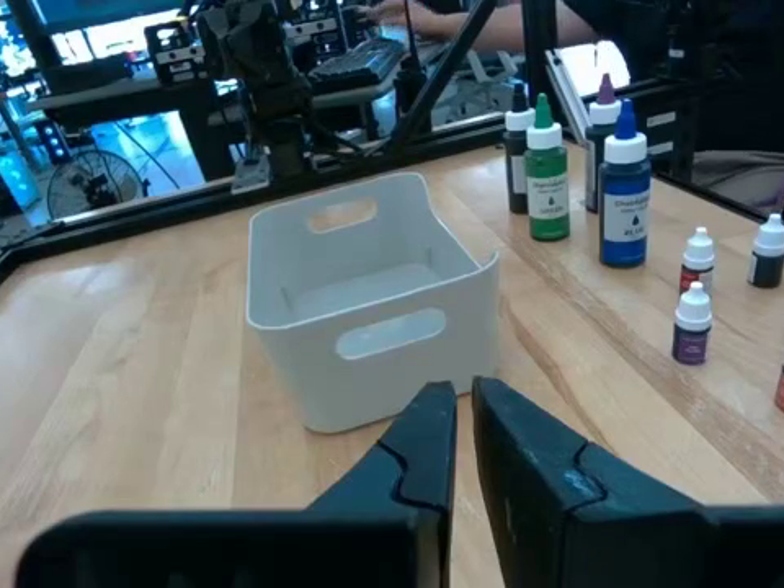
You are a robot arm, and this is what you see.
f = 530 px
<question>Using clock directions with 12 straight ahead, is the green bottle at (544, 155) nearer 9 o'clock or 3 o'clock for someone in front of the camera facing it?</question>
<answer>9 o'clock</answer>
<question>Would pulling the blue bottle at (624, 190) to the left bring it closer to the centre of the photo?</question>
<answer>yes</answer>
